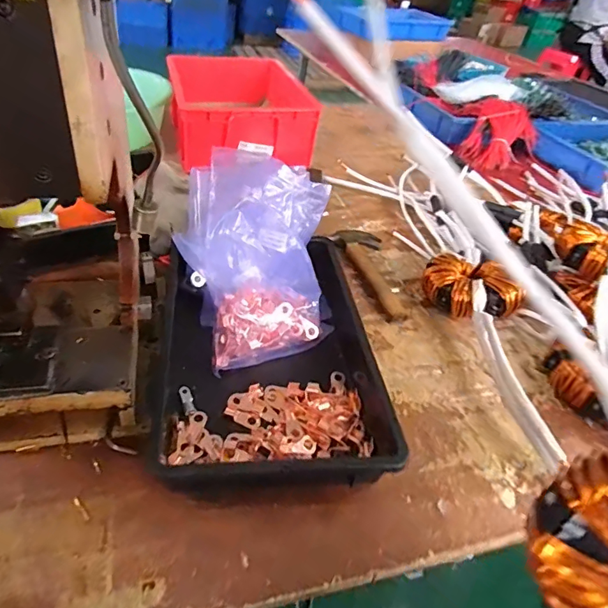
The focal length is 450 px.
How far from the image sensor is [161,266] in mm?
660

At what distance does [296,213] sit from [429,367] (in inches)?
10.66

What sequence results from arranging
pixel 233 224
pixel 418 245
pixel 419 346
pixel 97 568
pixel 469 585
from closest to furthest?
pixel 97 568, pixel 233 224, pixel 419 346, pixel 418 245, pixel 469 585

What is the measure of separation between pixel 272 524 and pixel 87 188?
349 millimetres

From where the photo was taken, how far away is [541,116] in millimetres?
1209

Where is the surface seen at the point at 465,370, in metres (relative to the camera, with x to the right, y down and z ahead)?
(0.208, 0.083, 0.627)

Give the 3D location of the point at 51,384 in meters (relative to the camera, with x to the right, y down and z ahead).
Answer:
(-0.241, 0.075, 0.411)

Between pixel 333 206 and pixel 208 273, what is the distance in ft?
1.20

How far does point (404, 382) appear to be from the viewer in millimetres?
600

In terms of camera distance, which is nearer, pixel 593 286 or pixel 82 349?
pixel 82 349

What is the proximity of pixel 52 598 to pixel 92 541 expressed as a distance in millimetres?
47

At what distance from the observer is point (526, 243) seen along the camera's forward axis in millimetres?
783

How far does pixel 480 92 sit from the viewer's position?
4.413 feet

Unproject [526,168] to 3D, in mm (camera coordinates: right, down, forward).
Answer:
(540, -339, 1133)

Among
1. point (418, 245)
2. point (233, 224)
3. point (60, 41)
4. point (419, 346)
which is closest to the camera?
point (60, 41)

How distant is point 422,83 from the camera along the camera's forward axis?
142.5 centimetres

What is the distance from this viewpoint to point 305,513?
46.2 centimetres

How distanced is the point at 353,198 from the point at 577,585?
29.00 inches

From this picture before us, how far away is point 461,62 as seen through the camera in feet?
4.94

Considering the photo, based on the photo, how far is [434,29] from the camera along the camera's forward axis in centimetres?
172.5

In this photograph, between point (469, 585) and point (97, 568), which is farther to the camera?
point (469, 585)

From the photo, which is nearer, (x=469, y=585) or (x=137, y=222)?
(x=137, y=222)

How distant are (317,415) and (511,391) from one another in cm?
23.6
